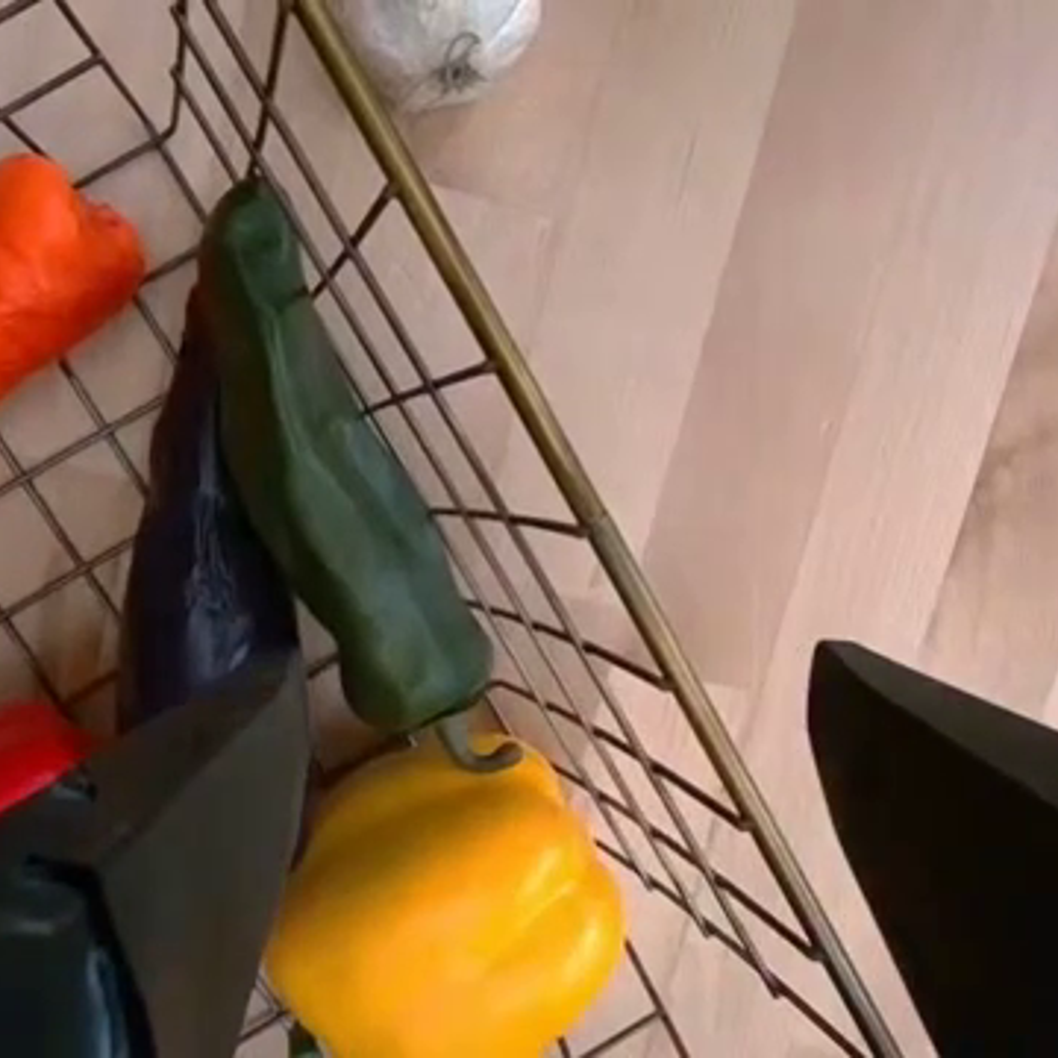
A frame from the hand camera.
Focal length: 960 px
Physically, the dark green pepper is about 11.4 centimetres in length.
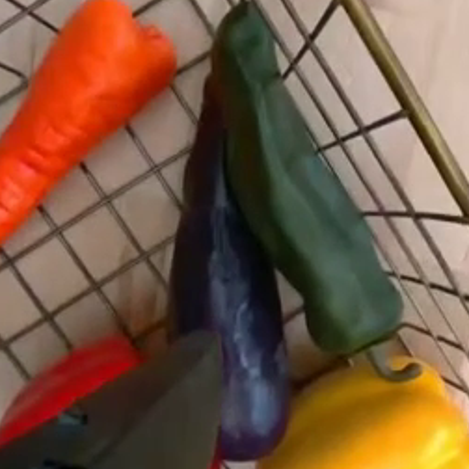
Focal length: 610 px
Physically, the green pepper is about 11.0 centimetres in length.
